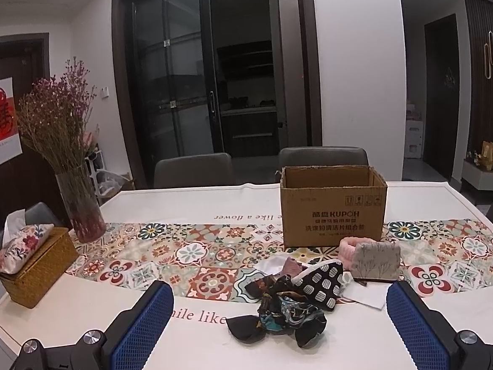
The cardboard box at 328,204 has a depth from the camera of 0.54m.
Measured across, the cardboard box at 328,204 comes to 0.23m.
